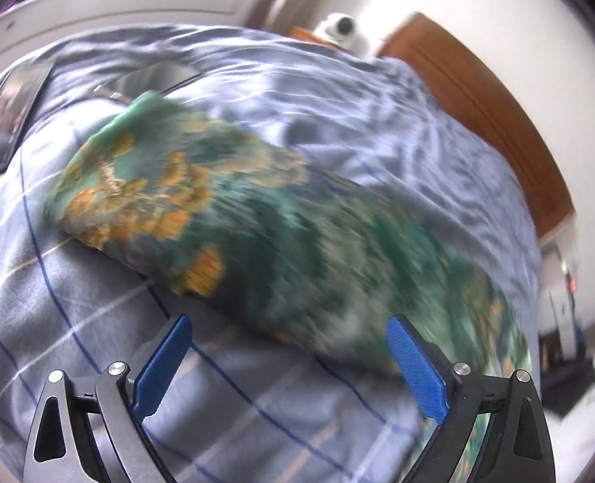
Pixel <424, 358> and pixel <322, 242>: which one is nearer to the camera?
Pixel <424, 358> is nearer.
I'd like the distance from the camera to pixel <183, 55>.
About 26.3 cm.
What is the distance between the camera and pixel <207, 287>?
Roughly 11.9 cm.
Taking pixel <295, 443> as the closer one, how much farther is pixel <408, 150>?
35.6 cm, approximately.
